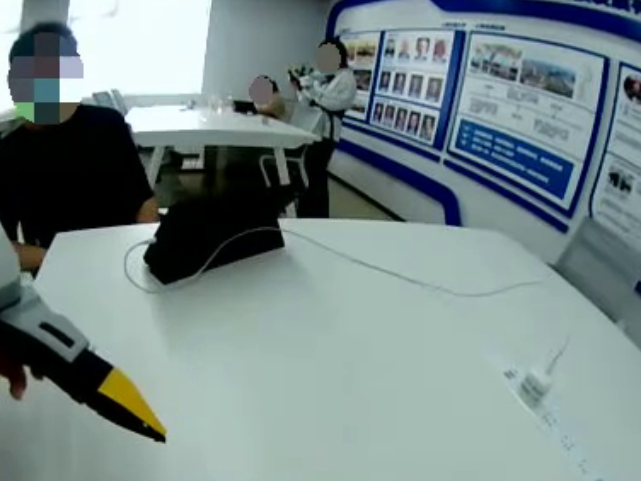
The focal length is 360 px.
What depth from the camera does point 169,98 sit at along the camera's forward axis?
3721 mm

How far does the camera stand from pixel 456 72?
251.7 centimetres

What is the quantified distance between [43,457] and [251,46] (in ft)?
15.034

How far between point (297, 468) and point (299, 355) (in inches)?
5.38

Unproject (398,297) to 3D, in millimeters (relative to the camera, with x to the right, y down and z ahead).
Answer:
(117, 82, 524)

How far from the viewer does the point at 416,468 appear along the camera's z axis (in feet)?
0.850

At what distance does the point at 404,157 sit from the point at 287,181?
57.10 inches

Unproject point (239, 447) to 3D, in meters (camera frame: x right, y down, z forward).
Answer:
(-0.062, 0.164, 0.246)

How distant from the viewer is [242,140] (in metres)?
1.958

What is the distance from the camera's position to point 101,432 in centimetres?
22.1

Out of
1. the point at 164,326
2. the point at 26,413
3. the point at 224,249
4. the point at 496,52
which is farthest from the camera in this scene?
the point at 496,52

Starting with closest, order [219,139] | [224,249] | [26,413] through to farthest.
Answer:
[26,413]
[224,249]
[219,139]

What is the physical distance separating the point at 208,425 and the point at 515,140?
249.2 cm

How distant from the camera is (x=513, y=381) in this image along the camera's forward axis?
1.308 feet

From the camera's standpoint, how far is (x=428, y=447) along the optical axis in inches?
11.12

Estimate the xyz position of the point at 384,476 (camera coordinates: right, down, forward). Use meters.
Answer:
(0.060, 0.189, 0.247)

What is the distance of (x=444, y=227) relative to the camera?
92.3 cm

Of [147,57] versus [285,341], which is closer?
[285,341]

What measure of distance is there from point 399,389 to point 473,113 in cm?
260.0

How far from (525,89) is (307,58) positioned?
302.5 cm

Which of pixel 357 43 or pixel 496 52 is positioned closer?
pixel 496 52

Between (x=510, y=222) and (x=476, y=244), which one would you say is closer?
(x=476, y=244)

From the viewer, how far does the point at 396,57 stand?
10.245 feet
